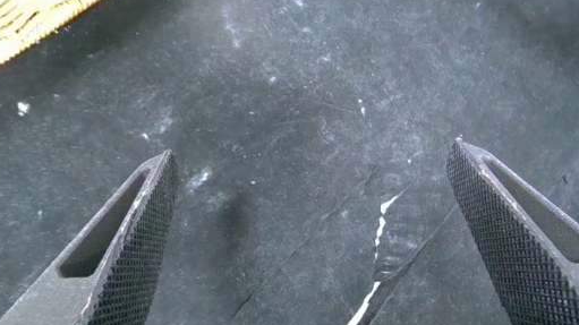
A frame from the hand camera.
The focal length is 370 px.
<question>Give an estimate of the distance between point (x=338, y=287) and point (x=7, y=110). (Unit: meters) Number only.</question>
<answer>0.184</answer>
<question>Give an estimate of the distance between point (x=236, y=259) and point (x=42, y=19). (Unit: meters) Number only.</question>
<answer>0.149</answer>
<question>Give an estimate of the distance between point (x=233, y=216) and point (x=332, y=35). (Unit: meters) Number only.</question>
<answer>0.126</answer>
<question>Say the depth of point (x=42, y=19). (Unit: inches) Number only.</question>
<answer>6.8</answer>
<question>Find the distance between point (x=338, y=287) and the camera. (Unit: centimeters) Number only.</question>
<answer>19.3</answer>
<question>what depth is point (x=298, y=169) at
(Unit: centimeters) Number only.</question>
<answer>20.1</answer>
